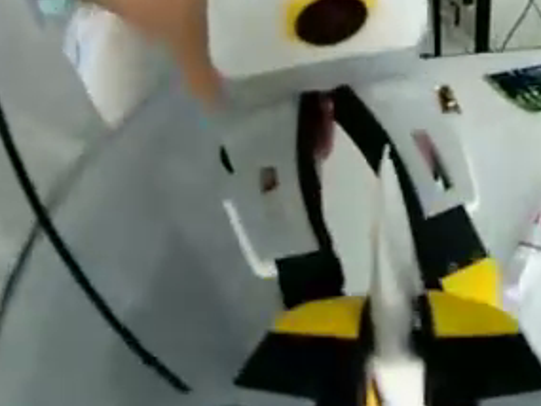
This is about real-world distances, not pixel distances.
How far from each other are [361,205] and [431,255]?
0.230 m

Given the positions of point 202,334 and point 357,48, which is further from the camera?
point 202,334

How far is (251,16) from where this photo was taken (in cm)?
10.5

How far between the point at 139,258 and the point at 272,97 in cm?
14.6

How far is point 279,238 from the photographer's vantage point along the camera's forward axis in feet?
0.458

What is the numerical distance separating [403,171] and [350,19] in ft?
0.193

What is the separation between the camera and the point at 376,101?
0.143 m

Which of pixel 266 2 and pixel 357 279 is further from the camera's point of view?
pixel 357 279

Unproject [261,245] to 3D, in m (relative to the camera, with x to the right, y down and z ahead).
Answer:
(-0.004, 0.015, 0.141)

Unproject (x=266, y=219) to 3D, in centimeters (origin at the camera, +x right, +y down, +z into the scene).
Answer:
(-0.1, 0.6, 14.3)

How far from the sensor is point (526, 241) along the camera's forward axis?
0.811 feet

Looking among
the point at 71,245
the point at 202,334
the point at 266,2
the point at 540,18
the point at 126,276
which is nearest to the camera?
the point at 266,2

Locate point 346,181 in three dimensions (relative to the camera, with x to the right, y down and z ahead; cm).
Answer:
(7.4, -2.1, 38.2)

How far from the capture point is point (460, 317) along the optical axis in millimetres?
94

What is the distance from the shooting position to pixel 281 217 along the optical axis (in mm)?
142

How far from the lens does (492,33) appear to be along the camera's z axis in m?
1.752

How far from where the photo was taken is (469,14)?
1.827 m

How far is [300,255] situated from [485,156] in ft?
0.988

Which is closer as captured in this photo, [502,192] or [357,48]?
[357,48]

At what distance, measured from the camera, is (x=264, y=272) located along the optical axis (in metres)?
0.138

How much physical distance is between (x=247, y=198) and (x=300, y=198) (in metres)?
0.020

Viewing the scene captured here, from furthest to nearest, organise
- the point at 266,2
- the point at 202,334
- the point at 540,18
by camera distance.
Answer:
the point at 540,18, the point at 202,334, the point at 266,2

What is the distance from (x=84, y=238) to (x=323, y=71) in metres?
0.162
